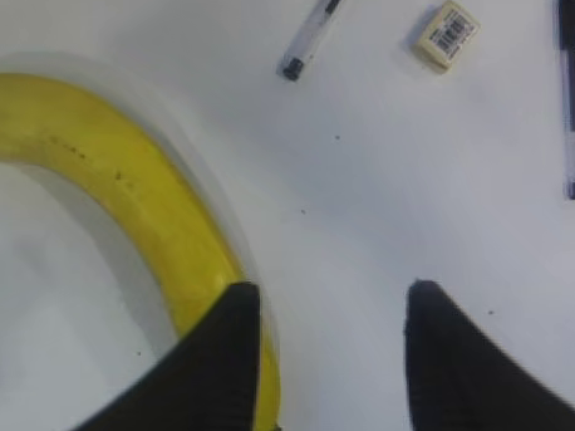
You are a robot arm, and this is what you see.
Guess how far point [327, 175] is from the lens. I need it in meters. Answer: 0.297 metres
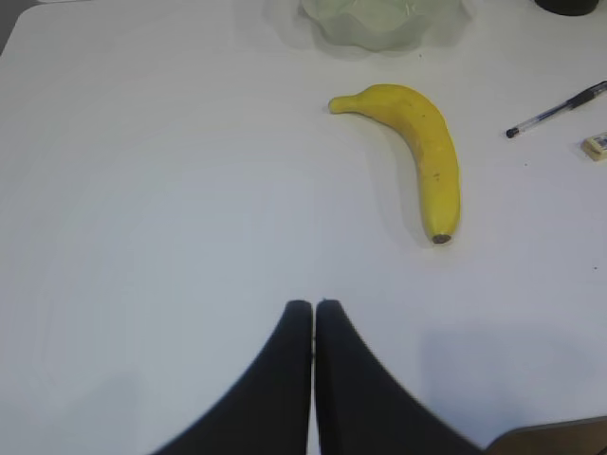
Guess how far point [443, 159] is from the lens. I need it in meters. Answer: 0.405 metres
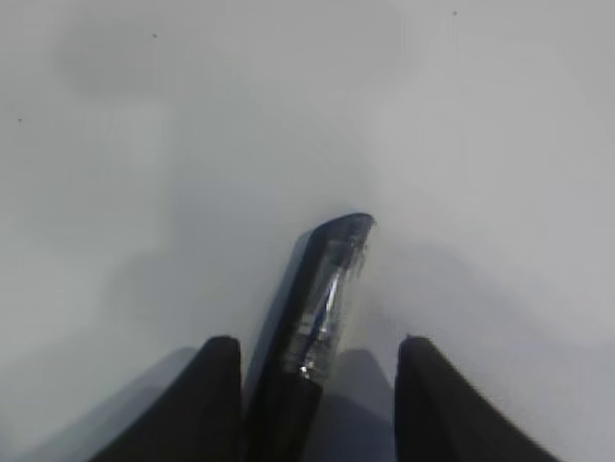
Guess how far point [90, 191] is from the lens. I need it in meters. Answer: 0.144 metres
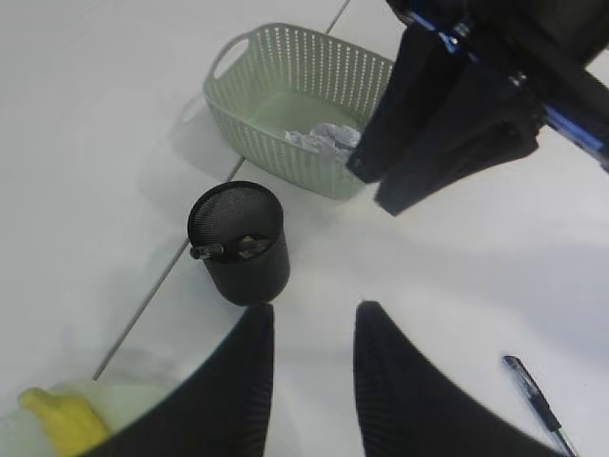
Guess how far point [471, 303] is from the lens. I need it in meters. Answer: 0.463 metres
